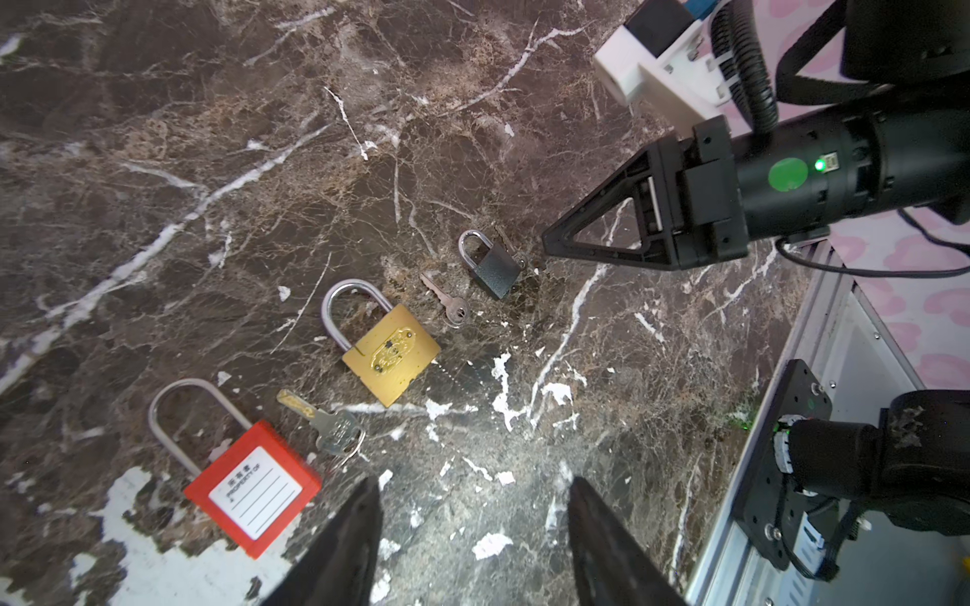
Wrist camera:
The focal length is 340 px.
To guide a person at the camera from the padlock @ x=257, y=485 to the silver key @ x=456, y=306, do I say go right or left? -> right
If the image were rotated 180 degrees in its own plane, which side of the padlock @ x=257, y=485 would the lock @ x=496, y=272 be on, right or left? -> left
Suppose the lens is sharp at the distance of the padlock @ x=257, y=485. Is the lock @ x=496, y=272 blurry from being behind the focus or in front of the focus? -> behind the focus
